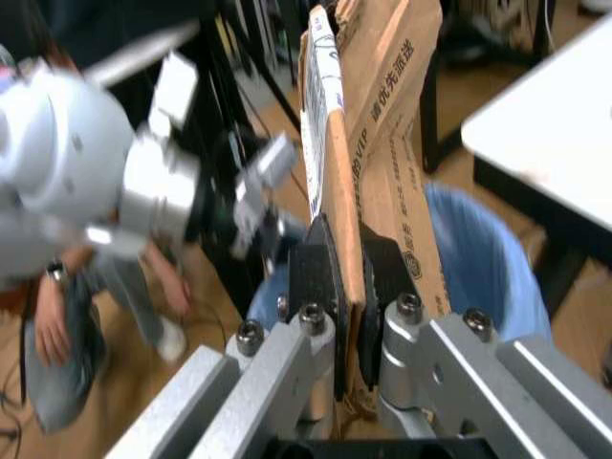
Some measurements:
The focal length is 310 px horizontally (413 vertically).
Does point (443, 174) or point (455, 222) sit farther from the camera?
Point (443, 174)
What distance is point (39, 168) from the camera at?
23.1 centimetres
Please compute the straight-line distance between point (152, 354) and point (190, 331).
16.7 centimetres
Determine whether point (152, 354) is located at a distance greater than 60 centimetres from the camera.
Yes
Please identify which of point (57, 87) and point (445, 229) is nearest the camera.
Point (57, 87)
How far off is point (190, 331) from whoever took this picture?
130.7 centimetres
